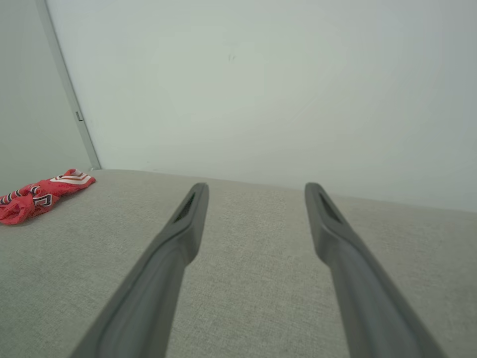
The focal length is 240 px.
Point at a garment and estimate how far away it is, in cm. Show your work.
Location: (26, 198)
Endpoints: (21, 187), (32, 217)
Size in pixels = √((32 - 21)² + (217 - 187)²) = 32 px
True size ≈ 5.6 cm
Distance from the camera = focal length × true size / size in pixels = 240 × 5.6 / 32 = 42.0 cm
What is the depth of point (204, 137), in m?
0.74
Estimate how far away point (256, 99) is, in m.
0.63
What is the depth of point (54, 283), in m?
0.28
